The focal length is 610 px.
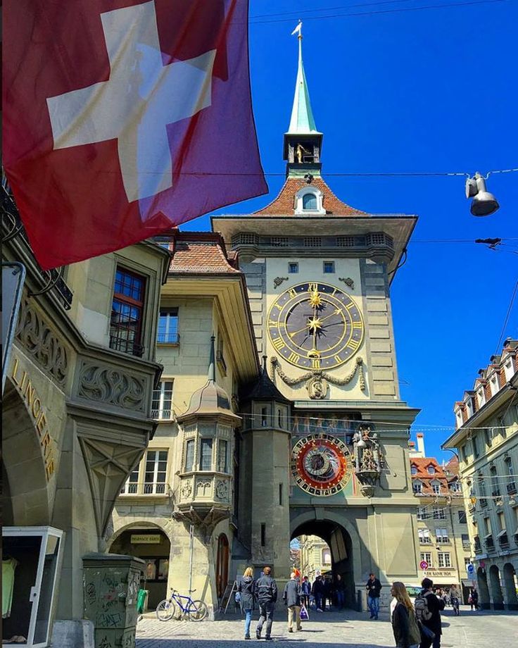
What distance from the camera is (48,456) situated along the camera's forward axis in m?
8.33

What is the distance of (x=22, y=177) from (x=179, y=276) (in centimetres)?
1558

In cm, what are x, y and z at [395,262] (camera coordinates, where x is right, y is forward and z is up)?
(822, 3669, 372)

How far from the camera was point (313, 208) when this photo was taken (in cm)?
3784

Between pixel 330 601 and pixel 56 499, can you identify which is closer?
pixel 56 499

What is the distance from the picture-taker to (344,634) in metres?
15.4

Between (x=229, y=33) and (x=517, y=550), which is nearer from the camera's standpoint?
(x=229, y=33)

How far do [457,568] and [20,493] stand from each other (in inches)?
2614

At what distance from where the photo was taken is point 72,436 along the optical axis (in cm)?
909

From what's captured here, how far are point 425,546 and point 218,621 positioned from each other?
179 feet

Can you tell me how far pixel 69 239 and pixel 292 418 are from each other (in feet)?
89.0

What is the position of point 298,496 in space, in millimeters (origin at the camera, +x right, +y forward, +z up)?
(1926, 29438, -8336)

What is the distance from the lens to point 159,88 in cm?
474

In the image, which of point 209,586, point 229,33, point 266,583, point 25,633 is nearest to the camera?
point 229,33

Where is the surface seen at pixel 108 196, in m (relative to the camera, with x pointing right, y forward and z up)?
(-1.12, 4.52, 0.94)

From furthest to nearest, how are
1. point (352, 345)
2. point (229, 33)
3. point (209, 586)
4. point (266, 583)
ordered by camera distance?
1. point (352, 345)
2. point (209, 586)
3. point (266, 583)
4. point (229, 33)

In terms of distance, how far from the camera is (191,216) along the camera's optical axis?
471 centimetres

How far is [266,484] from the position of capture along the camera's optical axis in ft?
84.8

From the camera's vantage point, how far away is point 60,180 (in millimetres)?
4297

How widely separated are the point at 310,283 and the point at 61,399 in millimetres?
26114

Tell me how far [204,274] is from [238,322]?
12.8 ft

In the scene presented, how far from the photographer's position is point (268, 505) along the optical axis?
25.6 m
